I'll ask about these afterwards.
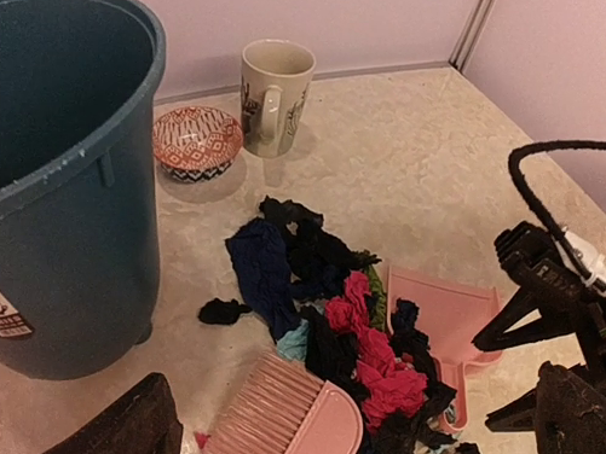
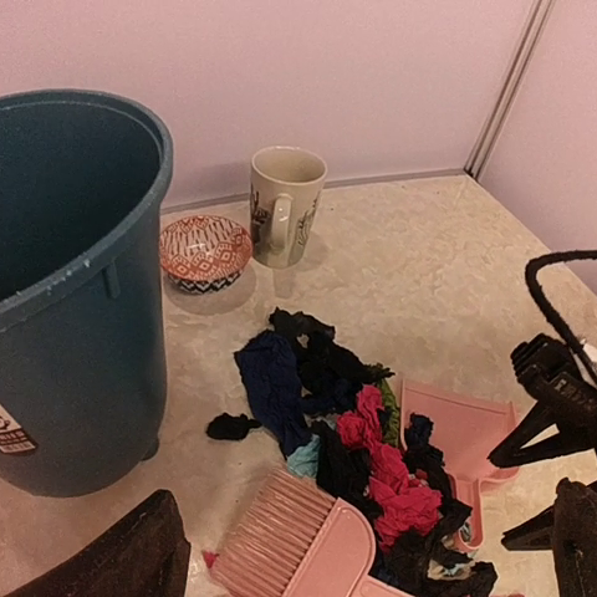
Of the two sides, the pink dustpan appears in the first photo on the right.
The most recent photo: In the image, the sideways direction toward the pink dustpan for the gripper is right.
